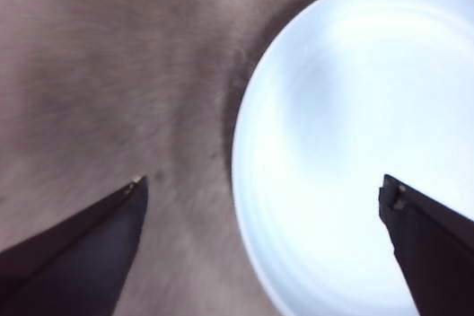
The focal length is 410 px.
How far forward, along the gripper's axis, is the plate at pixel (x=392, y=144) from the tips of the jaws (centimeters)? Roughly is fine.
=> approx. 10 centimeters
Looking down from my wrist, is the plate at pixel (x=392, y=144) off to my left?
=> no
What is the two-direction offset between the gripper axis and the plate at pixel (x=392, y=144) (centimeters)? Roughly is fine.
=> 7 centimeters to the right, 3 centimeters down
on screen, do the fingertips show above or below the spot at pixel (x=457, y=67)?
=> below
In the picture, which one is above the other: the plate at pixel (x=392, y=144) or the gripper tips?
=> the plate at pixel (x=392, y=144)
